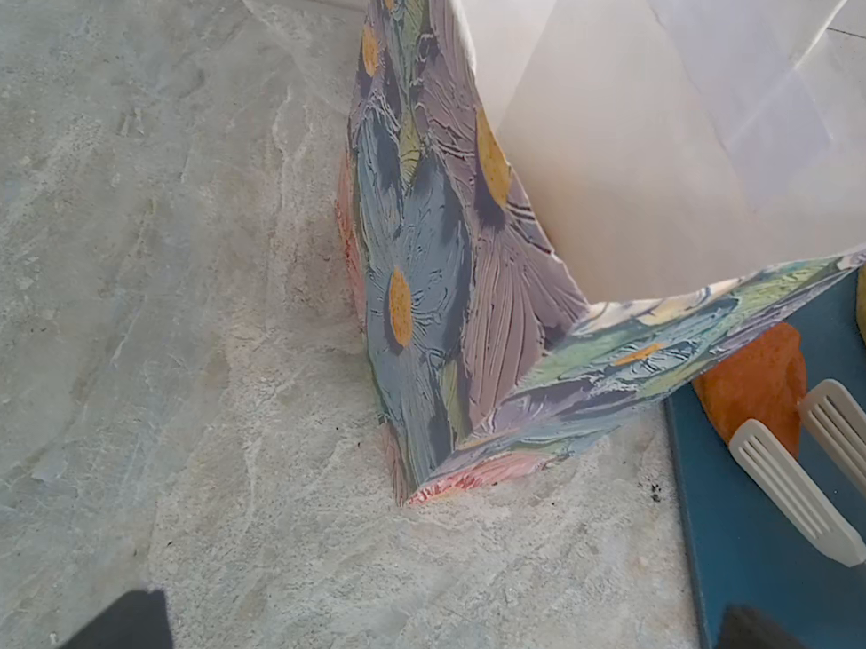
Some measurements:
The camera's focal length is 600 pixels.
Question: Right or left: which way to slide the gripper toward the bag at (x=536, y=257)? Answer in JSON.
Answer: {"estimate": "right"}

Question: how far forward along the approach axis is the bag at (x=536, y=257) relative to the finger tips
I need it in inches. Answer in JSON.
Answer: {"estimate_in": 2.8}

